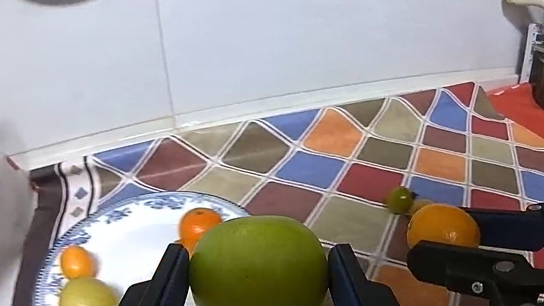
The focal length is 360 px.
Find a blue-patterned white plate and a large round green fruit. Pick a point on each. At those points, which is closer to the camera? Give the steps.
Blue-patterned white plate: pixel (129, 237), depth ~ 32.5 cm
Large round green fruit: pixel (257, 273), depth ~ 10.3 cm
Compare the depths: 10.3 < 32.5
Closer to the camera: large round green fruit
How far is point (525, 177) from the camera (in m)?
0.368
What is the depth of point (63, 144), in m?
0.400
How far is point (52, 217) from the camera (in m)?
0.358
